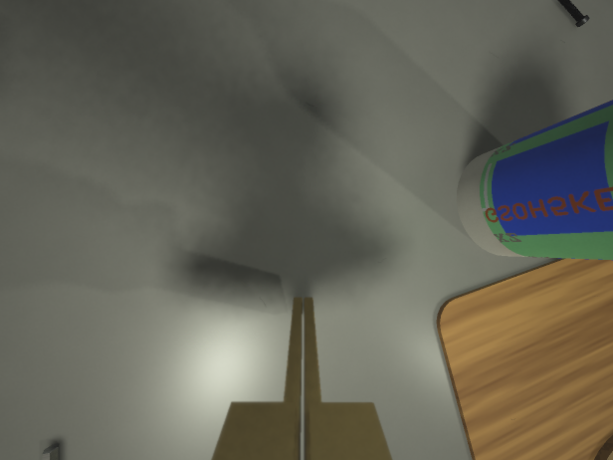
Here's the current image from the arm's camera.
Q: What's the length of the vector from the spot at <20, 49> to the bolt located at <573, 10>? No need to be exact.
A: About 0.34 m.
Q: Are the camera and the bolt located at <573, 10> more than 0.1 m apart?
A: yes
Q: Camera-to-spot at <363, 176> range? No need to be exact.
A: It's roughly 0.13 m from the lens.
